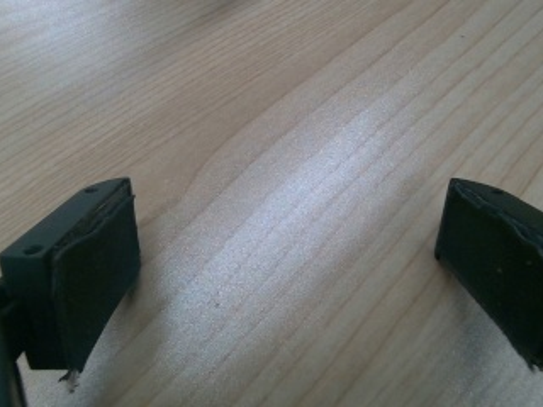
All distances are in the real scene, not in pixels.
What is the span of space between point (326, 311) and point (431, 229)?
0.130ft

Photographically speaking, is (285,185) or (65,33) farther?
(65,33)

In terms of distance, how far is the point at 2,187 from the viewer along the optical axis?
0.107 metres

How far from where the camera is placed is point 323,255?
0.102 meters

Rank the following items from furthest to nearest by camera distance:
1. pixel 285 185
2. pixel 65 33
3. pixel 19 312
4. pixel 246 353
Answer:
1. pixel 65 33
2. pixel 285 185
3. pixel 246 353
4. pixel 19 312

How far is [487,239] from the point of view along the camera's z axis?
0.077 meters

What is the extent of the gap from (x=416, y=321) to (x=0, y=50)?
164 mm

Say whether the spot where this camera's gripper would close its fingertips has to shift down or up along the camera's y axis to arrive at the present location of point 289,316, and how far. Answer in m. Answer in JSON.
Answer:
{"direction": "down", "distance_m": 0.023}

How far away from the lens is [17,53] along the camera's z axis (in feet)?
0.423

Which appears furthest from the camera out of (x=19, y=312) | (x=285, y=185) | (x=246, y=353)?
(x=285, y=185)

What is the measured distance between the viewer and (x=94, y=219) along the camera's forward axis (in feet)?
0.240

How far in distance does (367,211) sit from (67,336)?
81mm

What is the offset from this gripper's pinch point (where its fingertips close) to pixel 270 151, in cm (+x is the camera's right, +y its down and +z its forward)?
(-0.8, -2.3, 0.3)

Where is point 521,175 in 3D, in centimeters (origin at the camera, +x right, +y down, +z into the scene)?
(7.8, -0.9, 11.6)

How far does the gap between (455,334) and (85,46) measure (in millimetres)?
151

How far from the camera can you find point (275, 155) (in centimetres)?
11.5

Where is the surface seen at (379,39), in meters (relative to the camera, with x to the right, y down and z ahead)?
(0.040, -0.062, 0.138)

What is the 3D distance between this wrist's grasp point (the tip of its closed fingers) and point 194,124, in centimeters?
4.7

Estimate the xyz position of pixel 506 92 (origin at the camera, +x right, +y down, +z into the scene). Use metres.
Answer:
(0.083, -0.039, 0.130)

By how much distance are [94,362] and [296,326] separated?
51 millimetres

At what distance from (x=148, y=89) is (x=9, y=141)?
4.7 cm

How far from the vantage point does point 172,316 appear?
0.094m

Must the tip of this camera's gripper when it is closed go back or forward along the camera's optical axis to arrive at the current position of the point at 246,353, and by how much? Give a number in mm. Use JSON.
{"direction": "back", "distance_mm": 22}

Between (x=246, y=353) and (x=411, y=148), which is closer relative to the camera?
(x=246, y=353)

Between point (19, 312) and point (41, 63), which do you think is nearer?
point (19, 312)

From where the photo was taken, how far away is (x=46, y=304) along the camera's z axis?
6.0 cm

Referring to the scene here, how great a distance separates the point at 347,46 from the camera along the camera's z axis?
0.136m
